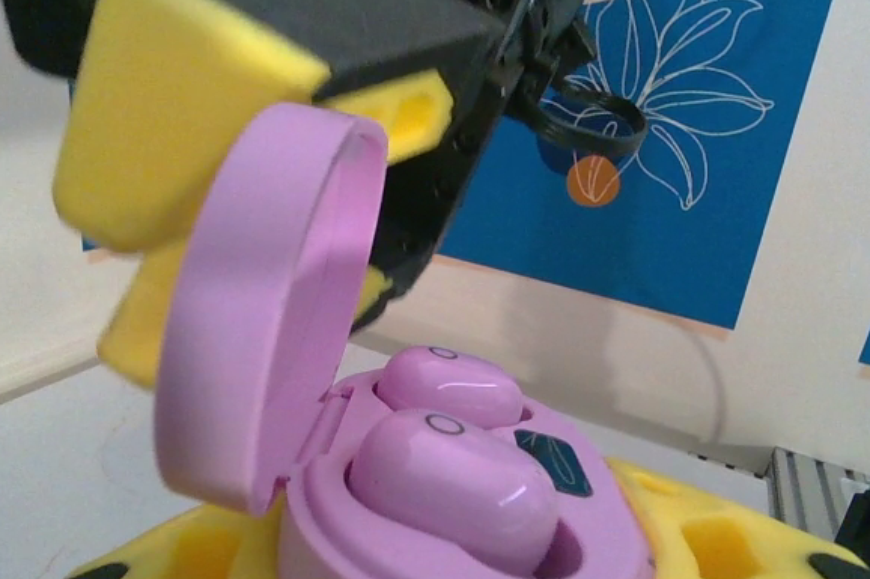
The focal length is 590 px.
How long is the earbud @ [428, 471] physically? Use cm. No need to be exact. Return JSON. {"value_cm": 2}
